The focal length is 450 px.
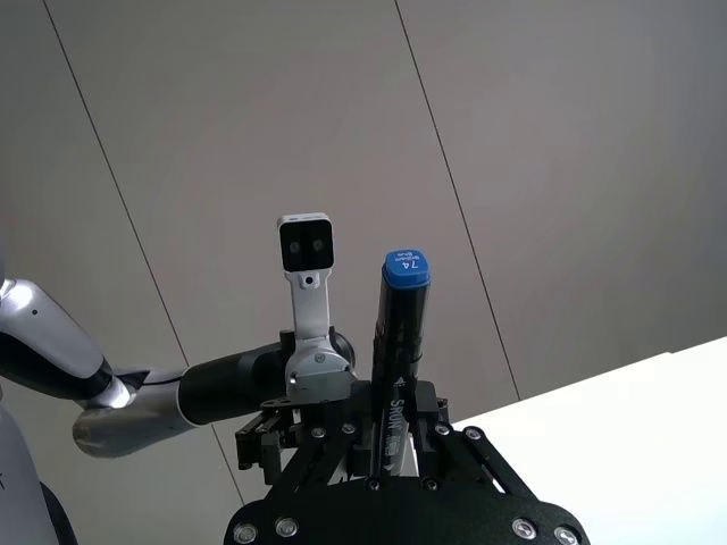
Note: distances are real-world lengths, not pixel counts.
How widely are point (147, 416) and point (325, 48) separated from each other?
1221 mm

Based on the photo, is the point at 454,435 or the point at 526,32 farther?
the point at 526,32

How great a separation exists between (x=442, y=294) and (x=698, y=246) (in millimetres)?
883

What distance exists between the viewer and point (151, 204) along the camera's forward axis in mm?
1385

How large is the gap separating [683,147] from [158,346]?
6.046 feet

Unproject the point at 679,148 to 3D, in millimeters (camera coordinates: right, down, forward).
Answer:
(1035, -419, 1456)

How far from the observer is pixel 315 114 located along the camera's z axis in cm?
139.5

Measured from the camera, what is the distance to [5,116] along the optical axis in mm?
1321

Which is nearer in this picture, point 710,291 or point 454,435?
point 454,435

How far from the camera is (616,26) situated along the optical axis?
1413mm

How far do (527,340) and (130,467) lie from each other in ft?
4.737

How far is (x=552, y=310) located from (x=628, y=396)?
2.463 ft

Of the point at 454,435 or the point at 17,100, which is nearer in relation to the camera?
the point at 454,435

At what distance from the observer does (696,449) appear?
0.607 meters

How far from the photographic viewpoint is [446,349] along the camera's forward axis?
1.515 m

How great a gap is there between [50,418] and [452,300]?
4.649ft

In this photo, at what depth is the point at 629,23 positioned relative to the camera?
1.411m

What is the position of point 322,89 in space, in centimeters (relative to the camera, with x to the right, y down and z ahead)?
(-13.7, -58.0, 138.7)

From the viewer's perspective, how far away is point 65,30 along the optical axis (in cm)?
130.3

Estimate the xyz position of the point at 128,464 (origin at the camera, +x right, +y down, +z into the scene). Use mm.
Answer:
(-827, 664, 1543)

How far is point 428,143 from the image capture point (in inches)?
56.42
